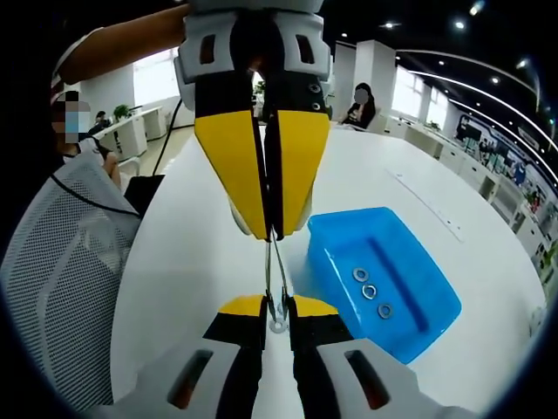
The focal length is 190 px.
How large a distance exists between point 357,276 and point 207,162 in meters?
0.40

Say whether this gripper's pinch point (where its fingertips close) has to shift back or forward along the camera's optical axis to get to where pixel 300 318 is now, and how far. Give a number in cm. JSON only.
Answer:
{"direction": "back", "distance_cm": 4.8}

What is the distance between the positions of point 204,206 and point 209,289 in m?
0.15

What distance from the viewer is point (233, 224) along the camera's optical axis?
0.827 ft

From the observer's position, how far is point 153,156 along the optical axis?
2.39m

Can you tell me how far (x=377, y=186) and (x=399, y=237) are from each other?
0.21 m

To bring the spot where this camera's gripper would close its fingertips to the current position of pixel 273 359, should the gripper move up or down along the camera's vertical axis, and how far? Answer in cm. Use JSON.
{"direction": "down", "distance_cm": 6.3}

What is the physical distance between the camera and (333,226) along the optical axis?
0.20 metres

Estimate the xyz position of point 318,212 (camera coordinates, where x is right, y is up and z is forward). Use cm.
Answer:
(5.9, 0.1, 28.5)

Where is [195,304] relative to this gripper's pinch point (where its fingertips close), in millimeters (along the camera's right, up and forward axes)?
(-90, -30, 30)

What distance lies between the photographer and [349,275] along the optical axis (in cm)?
19.3

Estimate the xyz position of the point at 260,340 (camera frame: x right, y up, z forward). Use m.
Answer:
(-0.009, -0.056, 0.067)

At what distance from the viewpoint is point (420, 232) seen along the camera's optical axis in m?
0.26

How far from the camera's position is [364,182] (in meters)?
0.38

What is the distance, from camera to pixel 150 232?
0.735ft

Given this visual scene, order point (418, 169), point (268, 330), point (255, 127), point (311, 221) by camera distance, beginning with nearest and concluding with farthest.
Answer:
1. point (255, 127)
2. point (268, 330)
3. point (311, 221)
4. point (418, 169)

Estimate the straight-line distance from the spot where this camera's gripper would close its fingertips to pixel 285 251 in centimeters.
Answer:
9.6

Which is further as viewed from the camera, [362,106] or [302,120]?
[362,106]

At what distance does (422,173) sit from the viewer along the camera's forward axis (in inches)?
19.12

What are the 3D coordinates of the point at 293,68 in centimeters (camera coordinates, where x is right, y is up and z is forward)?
(0.5, 6.4, 6.3)

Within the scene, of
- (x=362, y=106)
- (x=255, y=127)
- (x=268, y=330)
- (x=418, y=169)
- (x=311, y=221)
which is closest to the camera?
(x=255, y=127)

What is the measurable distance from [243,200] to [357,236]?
205 millimetres

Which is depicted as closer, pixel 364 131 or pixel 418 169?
pixel 418 169

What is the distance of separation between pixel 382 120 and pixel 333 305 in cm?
422.2

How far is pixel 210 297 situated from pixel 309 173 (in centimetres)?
16.2

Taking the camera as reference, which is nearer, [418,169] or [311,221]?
[311,221]

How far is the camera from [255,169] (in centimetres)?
6.2
